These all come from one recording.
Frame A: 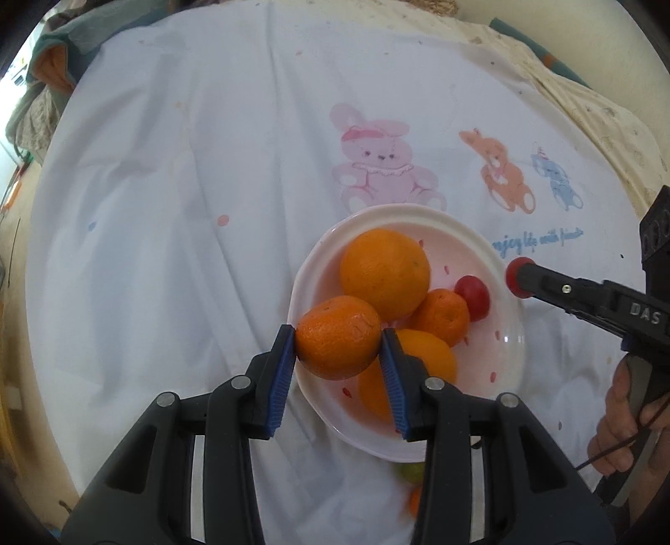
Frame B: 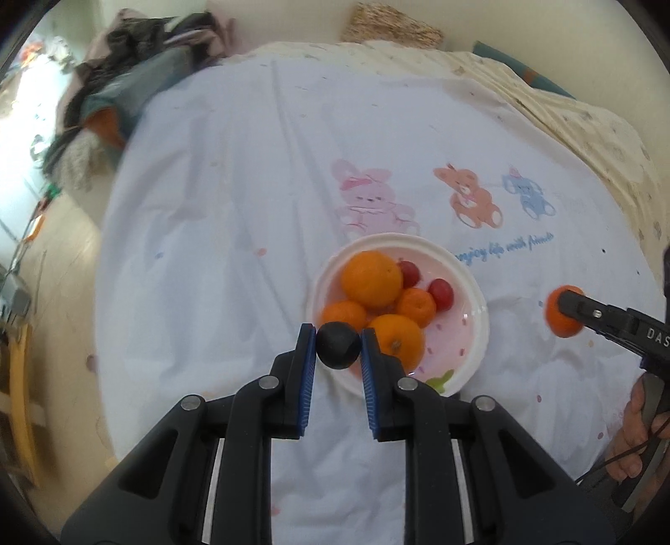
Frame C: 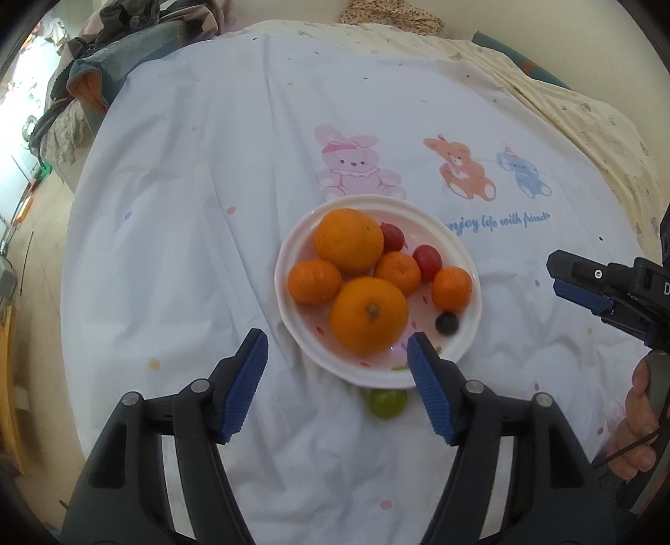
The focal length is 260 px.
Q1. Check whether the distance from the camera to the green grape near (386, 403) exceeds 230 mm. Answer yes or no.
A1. No.

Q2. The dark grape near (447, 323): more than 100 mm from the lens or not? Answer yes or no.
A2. Yes.

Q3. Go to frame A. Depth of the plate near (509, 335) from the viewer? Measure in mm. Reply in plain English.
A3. The depth is 184 mm.

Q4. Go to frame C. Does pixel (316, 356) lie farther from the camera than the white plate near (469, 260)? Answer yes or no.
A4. No.

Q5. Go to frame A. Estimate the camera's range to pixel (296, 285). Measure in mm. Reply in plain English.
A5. 165 mm, roughly.

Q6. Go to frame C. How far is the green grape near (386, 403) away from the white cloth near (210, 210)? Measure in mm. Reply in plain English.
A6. roughly 248 mm

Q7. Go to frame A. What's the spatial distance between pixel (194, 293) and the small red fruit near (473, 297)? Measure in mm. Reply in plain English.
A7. approx 207 mm

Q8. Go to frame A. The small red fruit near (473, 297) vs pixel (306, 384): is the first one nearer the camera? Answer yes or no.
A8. No.

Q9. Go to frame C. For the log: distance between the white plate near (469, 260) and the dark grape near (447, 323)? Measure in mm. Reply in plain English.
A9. Roughly 77 mm.

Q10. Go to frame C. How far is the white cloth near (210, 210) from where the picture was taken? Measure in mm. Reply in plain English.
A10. I'd estimate 243 mm.

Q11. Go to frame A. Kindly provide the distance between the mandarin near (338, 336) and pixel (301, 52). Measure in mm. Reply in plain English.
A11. It comes to 397 mm.

